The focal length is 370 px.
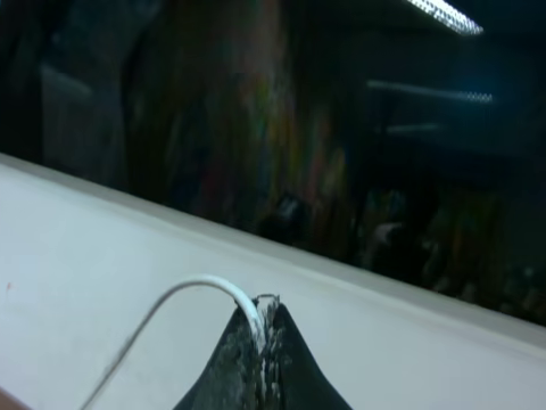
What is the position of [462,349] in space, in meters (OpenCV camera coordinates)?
(0.202, 0.154, 0.405)

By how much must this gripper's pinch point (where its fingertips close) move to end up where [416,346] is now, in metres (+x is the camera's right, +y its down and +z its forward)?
(0.165, 0.123, 0.323)

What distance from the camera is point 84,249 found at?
0.573 m

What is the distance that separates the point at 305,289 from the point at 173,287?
0.618 feet

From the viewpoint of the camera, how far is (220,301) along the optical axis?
0.491 m

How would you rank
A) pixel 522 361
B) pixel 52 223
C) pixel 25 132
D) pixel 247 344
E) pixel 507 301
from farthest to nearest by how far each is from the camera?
pixel 25 132
pixel 52 223
pixel 507 301
pixel 522 361
pixel 247 344

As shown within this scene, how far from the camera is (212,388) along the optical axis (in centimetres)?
6.1

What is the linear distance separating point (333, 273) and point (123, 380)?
34.6 centimetres

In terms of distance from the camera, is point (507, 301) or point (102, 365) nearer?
point (507, 301)

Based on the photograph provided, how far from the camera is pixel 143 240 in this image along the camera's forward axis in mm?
538

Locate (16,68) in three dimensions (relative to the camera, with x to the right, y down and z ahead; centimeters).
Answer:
(-60.6, -32.1, 82.9)

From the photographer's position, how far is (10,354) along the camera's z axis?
60.2 centimetres

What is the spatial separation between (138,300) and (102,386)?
0.474 feet

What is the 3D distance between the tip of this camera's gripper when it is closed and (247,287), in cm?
39.4

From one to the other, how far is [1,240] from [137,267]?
307mm

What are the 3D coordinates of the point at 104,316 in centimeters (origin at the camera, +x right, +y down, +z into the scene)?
(-25.7, 16.9, 54.7)

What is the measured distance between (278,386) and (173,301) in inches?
19.01

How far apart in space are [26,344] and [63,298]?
0.364 ft

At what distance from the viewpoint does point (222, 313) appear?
0.488 metres

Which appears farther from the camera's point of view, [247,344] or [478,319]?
[478,319]

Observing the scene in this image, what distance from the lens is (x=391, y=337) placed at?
426 mm

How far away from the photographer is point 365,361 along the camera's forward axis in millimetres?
432

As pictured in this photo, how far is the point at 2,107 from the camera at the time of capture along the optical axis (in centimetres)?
81.8

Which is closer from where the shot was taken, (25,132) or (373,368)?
(373,368)

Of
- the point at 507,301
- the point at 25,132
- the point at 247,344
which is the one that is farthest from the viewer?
the point at 25,132

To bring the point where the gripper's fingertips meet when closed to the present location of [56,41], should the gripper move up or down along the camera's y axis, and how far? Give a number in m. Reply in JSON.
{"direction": "up", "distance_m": 0.417}

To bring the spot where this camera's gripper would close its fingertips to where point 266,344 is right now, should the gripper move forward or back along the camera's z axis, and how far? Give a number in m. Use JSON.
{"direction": "back", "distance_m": 0.018}
